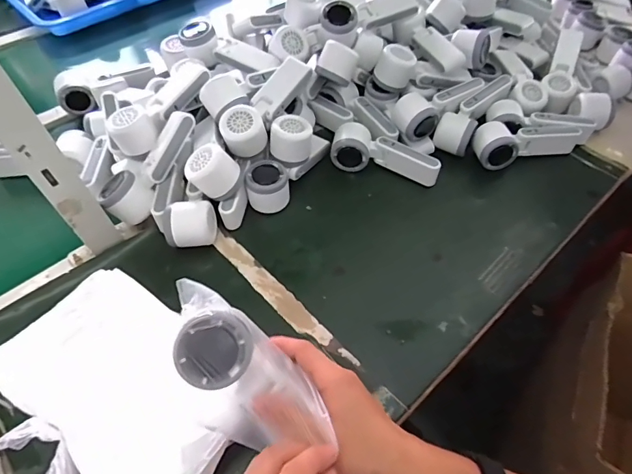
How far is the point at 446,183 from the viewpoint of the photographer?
65.1cm

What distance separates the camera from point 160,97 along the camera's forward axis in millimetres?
638

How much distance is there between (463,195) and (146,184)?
18.19 inches

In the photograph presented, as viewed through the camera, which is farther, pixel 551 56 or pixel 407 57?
pixel 551 56

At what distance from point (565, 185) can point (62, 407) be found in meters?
0.716

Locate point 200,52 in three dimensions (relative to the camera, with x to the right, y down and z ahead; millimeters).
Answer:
(-185, -299, 711)

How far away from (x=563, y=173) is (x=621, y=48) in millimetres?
298

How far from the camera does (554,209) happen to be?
2.045ft

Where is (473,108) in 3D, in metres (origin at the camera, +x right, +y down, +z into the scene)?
(0.250, -0.203, 0.662)

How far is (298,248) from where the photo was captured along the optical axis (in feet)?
1.918

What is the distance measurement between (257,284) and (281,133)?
0.211 metres

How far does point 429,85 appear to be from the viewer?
69.1cm

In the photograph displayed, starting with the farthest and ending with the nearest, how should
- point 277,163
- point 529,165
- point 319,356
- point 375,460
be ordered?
point 529,165 → point 277,163 → point 319,356 → point 375,460

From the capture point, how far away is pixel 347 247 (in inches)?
22.57

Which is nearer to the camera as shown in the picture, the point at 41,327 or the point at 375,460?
the point at 375,460

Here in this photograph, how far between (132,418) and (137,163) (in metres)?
0.348

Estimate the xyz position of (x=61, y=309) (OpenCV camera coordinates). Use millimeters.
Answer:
(-266, 77, 472)

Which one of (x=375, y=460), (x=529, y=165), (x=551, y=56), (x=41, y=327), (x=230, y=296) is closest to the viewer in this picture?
(x=375, y=460)

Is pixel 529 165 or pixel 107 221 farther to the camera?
pixel 529 165

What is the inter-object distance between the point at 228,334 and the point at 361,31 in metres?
0.561

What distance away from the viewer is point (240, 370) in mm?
330

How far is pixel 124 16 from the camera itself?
1046 millimetres

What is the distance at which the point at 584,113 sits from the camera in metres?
0.662
